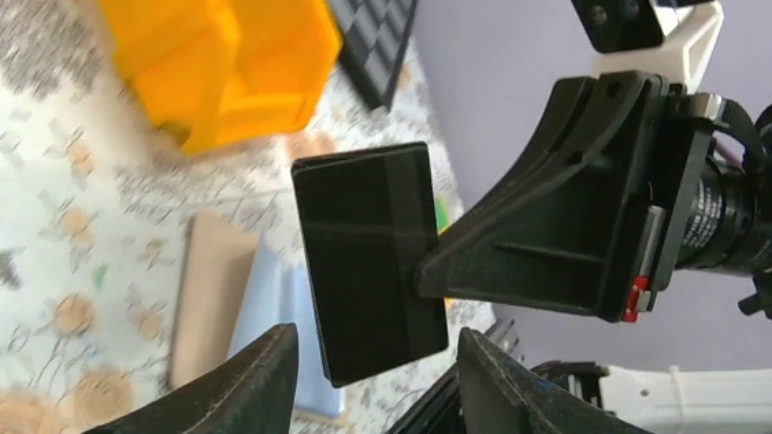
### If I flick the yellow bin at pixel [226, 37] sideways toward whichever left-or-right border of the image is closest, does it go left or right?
Left

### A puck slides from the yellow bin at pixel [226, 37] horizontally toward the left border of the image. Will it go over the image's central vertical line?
No

